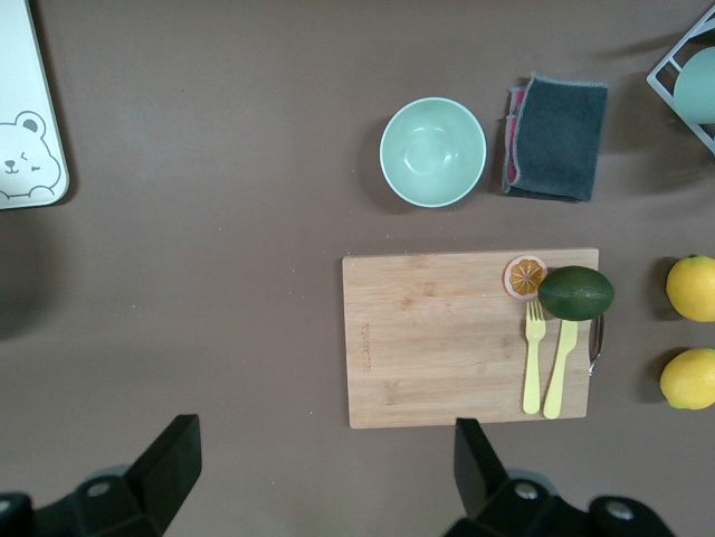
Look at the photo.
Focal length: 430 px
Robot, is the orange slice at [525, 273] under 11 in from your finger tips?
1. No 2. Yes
1.
